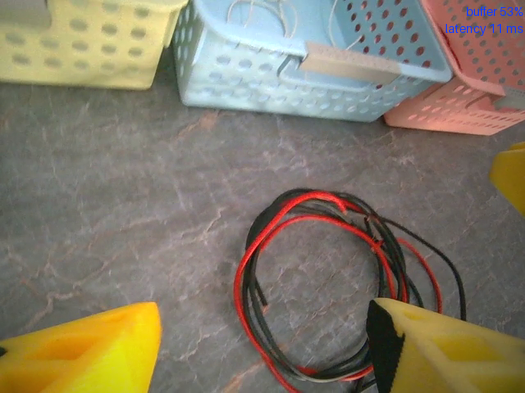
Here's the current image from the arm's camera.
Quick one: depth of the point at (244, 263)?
Roughly 18.9cm
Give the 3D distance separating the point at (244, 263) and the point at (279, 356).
Roughly 5.9cm
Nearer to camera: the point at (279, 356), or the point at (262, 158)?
The point at (279, 356)
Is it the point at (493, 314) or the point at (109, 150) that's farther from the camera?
The point at (493, 314)
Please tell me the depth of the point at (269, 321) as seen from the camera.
Roughly 20.6cm
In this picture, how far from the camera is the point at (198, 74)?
Roughly 20.5cm
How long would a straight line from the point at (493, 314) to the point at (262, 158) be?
Roughly 25.9cm
